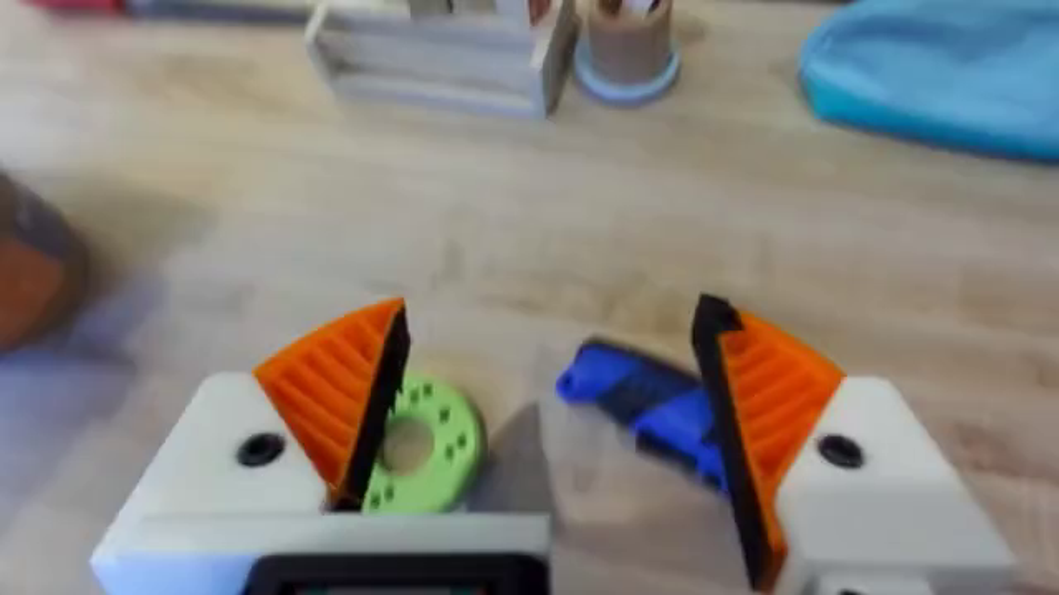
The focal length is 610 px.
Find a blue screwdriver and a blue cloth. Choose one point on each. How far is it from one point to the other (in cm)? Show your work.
Blue screwdriver: at (644, 412), depth ≈ 32.9 cm
Blue cloth: at (943, 75), depth ≈ 39.0 cm
Difference across the image ≈ 29.0 cm
Depth difference = 39.0 - 32.9 = 6.1 cm
Distance = √(difference across the image² + depth difference²) = √(29.0² + 6.1²) = 29.6 cm
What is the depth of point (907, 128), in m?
0.42
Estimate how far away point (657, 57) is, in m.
0.43
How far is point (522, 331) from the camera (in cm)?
39.0
